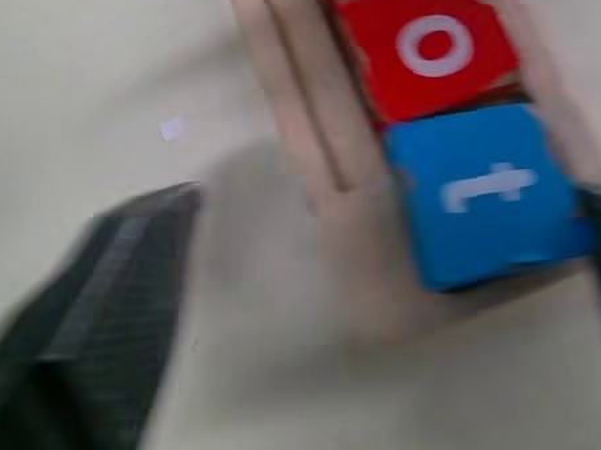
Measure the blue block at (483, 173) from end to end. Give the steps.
Actual span ≈ 3.0 cm
Opposite edges: (468, 112), (510, 273)
Span in the image = √((510 - 468)² + (273 - 112)²) = 166 px
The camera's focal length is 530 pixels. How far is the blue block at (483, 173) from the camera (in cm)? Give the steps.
Distance = focal length × actual span / span in the image = 530 × 3.0 / 166 = 9.6 cm
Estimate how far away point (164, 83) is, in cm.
12.3
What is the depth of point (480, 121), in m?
0.096
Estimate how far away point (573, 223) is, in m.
0.090
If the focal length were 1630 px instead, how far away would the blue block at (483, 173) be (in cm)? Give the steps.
Distance = focal length × actual span / span in the image = 1630 × 3.0 / 166 = 29.5 cm
